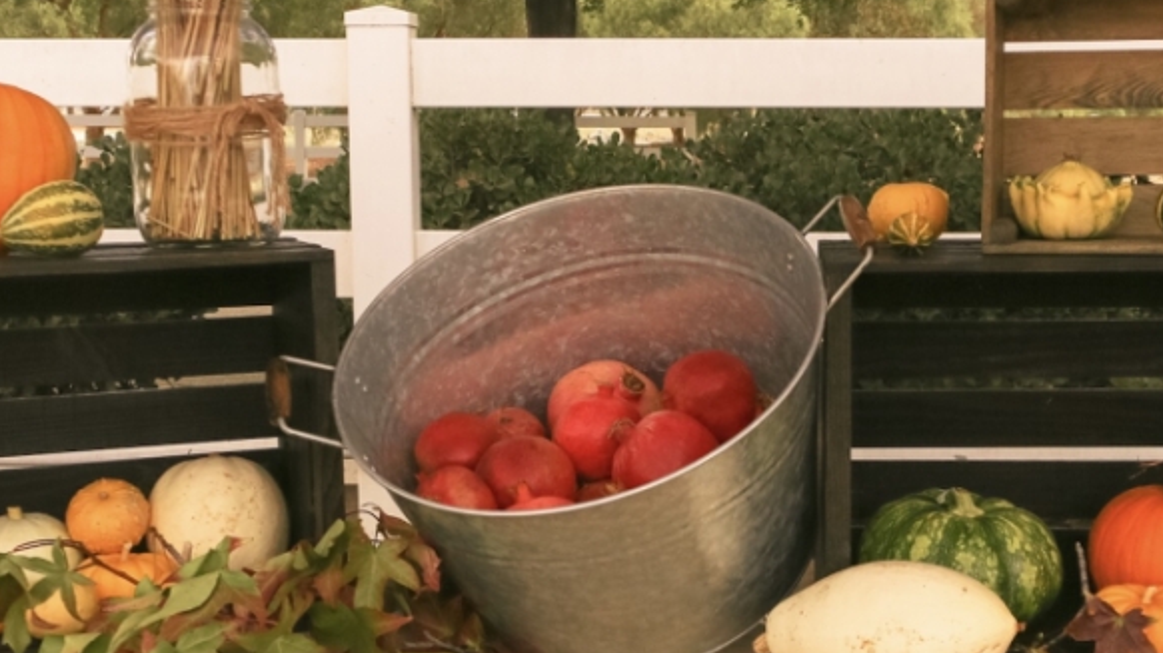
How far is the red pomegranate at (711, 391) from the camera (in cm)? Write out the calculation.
Endpoints: (674, 362), (754, 418)
Actual size ≈ 13.9 cm
Size in pixels = √((754 − 674)² + (418 − 362)²) = 98 px
Focal length ≈ 1360 px
Distance = focal length × actual size / size in pixels = 1360 × 13.9 / 98 = 192.9 cm
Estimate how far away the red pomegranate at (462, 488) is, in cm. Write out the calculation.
Endpoints: (416, 492), (496, 500)
Actual size ≈ 10.6 cm
Size in pixels = √((496 − 416)² + (500 − 492)²) = 80 px
Distance = focal length × actual size / size in pixels = 1360 × 10.6 / 80 = 180.2 cm
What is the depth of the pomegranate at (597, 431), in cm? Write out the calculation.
Endpoints: (621, 396), (579, 478)
Actual size ≈ 13.1 cm
Size in pixels = √((621 − 579)² + (478 − 396)²) = 92 px
Distance = focal length × actual size / size in pixels = 1360 × 13.1 / 92 = 193.7 cm
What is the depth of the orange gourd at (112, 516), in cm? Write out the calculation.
Endpoints: (64, 516), (150, 516)
Actual size ≈ 12.8 cm
Size in pixels = 150 − 64 = 86 px
Distance = focal length × actual size / size in pixels = 1360 × 12.8 / 86 = 202.4 cm
